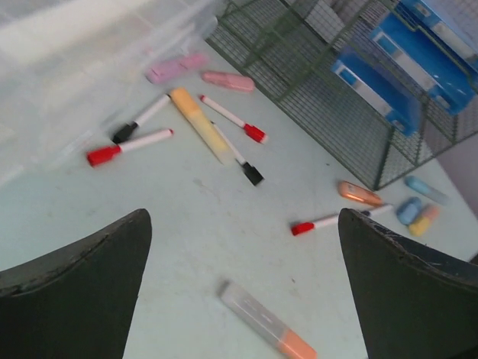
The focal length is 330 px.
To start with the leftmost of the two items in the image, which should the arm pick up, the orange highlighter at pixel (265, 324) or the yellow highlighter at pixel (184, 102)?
the yellow highlighter
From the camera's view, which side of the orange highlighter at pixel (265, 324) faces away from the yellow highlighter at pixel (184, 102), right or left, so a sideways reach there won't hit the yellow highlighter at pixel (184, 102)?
right
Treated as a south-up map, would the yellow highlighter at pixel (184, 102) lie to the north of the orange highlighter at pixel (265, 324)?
no
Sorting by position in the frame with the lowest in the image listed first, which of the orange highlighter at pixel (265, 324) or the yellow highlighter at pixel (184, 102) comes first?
the orange highlighter
